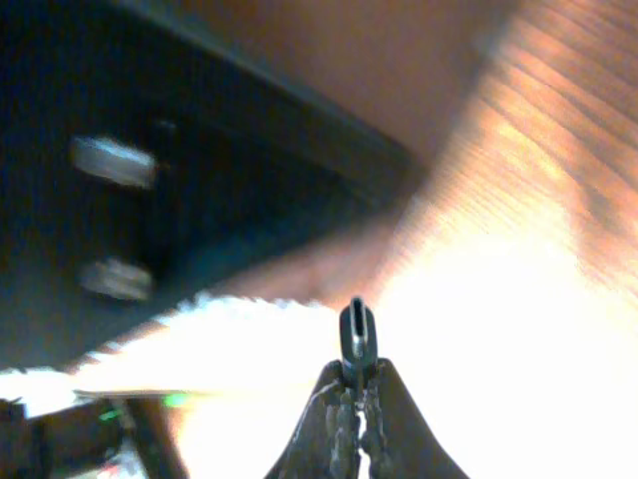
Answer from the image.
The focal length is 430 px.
Question: Tell me if the spot at column 477, row 274 is nearer to the camera than 50 cm. Return JSON.
Answer: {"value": true}

Question: As seen in the photo, which lies farther from the camera: the spot at column 612, row 260 or the spot at column 456, row 257? Return JSON.
Answer: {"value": "spot at column 456, row 257"}

Question: Need the closer of the spot at column 89, row 455 and the spot at column 529, row 450 to the camera. Return JSON.
Answer: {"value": "spot at column 529, row 450"}

Question: How far is the spot at column 509, row 24 from me, looking through this camera? In cm, please. Return JSON.
Answer: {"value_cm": 24.3}

Question: Report the depth value at the spot at column 598, row 80. In cm, please. Return JSON.
Answer: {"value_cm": 21.1}

